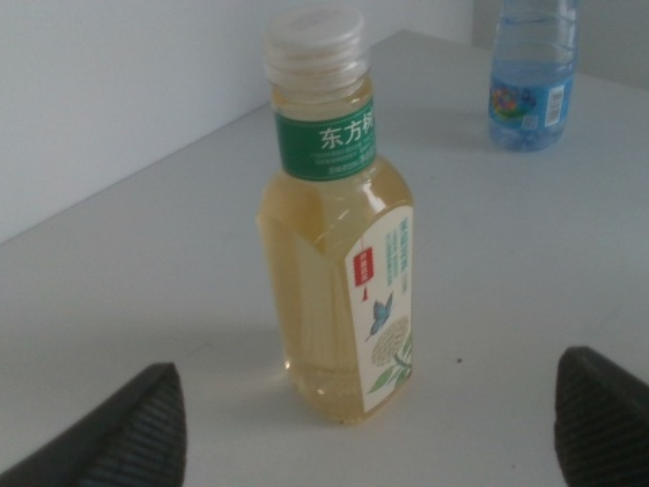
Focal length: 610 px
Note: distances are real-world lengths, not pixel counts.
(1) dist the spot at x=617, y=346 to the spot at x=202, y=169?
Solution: 365 mm
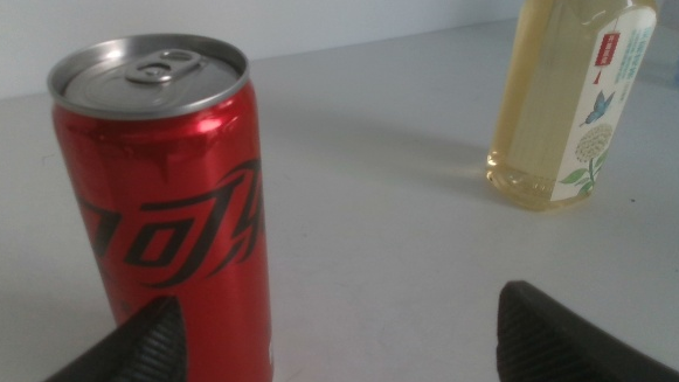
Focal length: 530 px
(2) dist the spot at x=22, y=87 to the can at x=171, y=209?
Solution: 411 mm
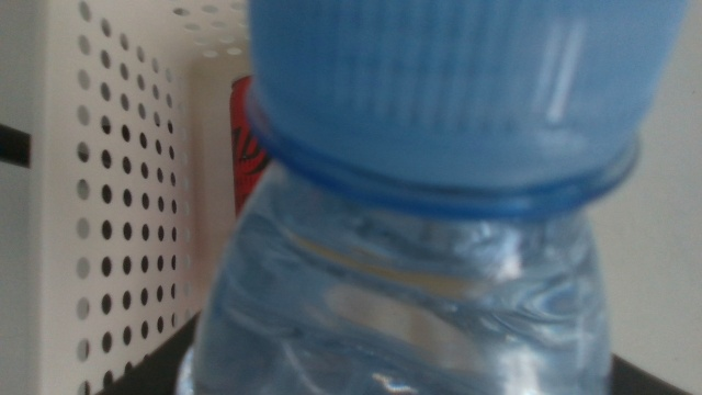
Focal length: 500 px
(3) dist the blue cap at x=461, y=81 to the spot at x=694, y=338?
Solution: 209 mm
